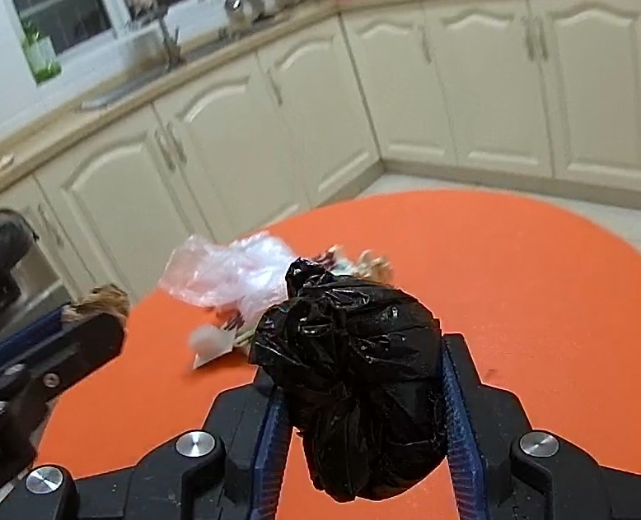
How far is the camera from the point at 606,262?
38.3 centimetres

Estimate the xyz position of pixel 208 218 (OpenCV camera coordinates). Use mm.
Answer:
(-387, -139, 1711)

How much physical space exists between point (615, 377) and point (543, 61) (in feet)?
4.625

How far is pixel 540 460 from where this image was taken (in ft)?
0.243

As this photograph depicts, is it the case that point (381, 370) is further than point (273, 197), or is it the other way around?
point (273, 197)

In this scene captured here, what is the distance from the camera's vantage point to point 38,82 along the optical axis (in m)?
1.695

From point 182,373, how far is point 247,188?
4.561 feet

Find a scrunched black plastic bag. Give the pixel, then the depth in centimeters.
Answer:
(358,392), 10.9 centimeters

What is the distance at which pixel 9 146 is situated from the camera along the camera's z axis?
1.617 m

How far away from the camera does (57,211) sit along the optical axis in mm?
1357

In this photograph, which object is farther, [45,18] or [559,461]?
[45,18]

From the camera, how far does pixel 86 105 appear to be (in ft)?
5.527

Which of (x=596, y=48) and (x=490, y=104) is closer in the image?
(x=596, y=48)

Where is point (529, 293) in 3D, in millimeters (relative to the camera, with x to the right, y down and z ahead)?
(170, 29, 390)

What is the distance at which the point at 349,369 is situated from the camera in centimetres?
10.9

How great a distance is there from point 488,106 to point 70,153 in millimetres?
1384

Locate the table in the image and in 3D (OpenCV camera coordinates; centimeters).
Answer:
(574, 350), at (18.0, 6.7, 32.7)

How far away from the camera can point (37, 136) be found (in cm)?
154.9

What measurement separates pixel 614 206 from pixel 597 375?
4.885 feet
